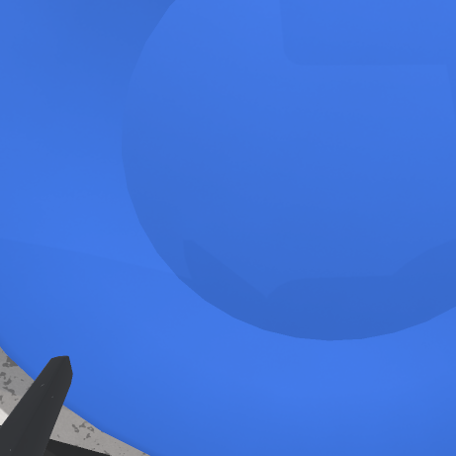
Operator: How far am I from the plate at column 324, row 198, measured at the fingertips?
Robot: Around 7.4 cm
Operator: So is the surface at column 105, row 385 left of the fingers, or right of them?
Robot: Left
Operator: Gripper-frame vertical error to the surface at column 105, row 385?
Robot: Down 5.5 cm
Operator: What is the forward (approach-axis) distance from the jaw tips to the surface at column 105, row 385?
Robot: Around 5.7 cm
